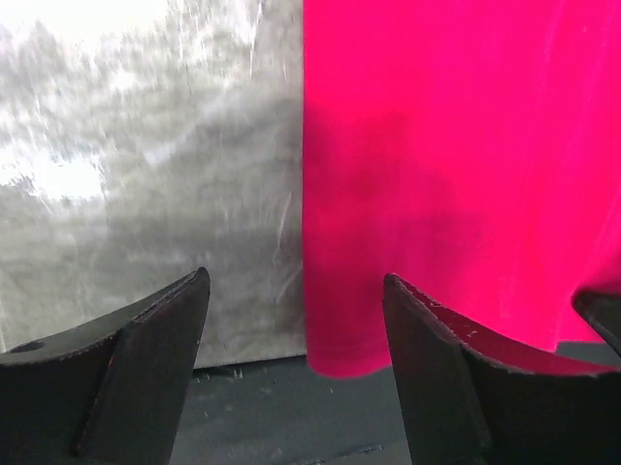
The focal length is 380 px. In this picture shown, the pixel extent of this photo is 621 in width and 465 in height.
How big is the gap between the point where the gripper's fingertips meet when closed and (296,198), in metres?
0.032

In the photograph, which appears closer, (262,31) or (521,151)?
(262,31)

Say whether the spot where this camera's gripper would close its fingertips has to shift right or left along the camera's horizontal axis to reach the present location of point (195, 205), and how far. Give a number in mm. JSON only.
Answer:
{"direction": "left", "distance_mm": 36}

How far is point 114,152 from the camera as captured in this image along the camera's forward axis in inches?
4.99

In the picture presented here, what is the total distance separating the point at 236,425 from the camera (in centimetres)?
18.0

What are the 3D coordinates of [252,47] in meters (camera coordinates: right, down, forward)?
(-0.019, -0.063, 0.127)

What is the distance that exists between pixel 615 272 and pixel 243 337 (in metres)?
0.197

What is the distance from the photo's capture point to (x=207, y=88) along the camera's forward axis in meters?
0.128

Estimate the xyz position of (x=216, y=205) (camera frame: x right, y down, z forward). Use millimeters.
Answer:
(-35, -11, 143)

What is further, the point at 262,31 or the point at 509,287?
the point at 509,287

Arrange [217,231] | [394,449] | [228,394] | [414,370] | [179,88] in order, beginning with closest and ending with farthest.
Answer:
[414,370]
[179,88]
[217,231]
[228,394]
[394,449]

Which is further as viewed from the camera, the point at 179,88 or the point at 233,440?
the point at 233,440

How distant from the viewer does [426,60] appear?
0.141 meters

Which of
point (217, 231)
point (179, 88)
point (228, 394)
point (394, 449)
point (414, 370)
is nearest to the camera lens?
point (414, 370)

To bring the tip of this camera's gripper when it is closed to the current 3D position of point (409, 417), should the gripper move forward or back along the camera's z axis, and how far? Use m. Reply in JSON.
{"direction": "back", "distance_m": 0.039}

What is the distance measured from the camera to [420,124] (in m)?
0.149

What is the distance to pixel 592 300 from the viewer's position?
19.5cm

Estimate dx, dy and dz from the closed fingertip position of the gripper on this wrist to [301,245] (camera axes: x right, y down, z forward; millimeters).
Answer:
(3, -13, 10)

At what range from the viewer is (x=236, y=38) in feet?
0.410

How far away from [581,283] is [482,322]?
6.0 centimetres

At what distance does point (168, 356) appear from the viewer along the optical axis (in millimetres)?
110

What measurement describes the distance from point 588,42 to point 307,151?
0.414ft

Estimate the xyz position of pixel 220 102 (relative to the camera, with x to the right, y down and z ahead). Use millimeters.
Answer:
(-30, -46, 131)

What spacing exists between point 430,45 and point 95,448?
0.156 meters

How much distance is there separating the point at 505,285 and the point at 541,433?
0.147m

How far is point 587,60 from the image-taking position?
0.519 ft

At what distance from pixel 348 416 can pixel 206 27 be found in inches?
7.41
